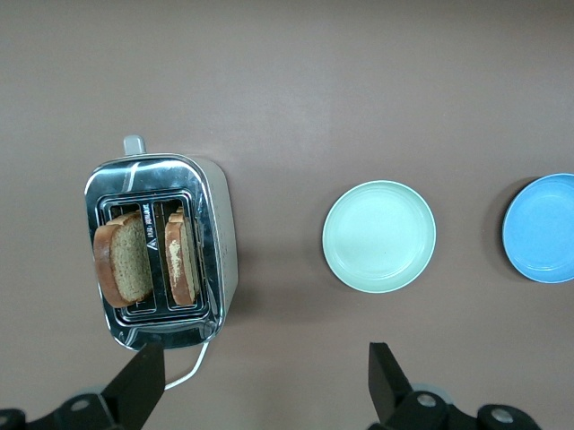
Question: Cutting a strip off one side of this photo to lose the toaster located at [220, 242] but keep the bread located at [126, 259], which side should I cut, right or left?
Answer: right

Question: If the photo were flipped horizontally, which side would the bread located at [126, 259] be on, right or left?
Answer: right

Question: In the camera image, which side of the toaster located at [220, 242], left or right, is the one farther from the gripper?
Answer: left

